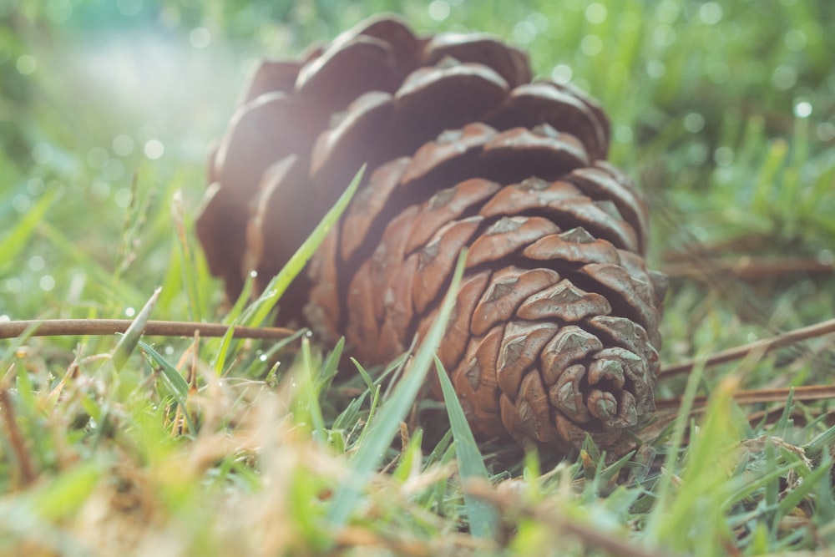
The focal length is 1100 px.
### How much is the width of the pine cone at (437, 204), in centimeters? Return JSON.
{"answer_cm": 5.9}

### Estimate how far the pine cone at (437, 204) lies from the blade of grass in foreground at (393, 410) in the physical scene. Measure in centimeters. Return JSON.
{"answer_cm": 5.7}

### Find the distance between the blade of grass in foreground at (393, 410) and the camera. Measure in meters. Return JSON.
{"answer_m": 0.141}

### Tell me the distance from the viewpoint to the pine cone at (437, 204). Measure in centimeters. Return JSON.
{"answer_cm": 18.9}

